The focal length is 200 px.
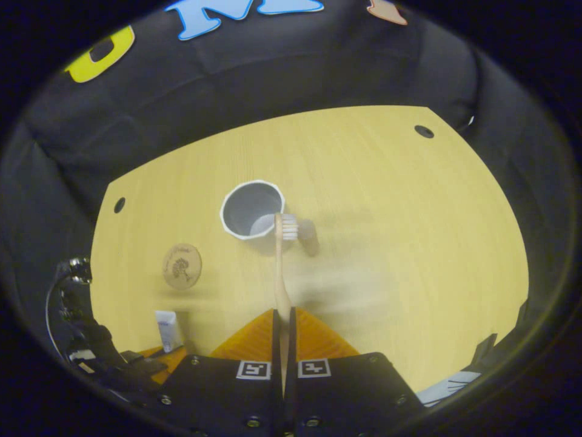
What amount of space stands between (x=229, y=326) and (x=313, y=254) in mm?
191

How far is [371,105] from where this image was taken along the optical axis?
461mm

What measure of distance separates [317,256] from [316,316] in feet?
0.340

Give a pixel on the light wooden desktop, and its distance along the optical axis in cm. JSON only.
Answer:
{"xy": [381, 242], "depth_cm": 28.2}

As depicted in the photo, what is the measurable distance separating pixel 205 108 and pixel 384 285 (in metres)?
0.644

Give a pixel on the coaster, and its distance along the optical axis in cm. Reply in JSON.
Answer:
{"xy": [182, 264], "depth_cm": 30.6}

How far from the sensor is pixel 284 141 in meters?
0.416

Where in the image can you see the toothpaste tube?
[168, 329]

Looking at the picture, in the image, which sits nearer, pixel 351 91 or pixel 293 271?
pixel 293 271

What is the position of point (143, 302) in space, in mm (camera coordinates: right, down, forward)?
(-303, 195, 278)

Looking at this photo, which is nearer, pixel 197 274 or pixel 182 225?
pixel 197 274

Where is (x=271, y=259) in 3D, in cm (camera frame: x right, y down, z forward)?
(-3.0, 7.3, 29.8)

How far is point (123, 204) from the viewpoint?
413mm

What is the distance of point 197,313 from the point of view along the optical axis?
0.267m

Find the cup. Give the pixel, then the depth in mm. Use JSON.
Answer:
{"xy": [252, 209], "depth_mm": 286}

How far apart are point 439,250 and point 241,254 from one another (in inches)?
13.38

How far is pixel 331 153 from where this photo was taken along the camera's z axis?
14.94 inches

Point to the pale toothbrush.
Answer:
[279,267]

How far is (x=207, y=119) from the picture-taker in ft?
1.562

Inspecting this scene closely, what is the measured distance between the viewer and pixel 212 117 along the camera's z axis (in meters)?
0.474

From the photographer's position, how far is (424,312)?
0.708ft

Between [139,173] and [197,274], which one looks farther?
[139,173]
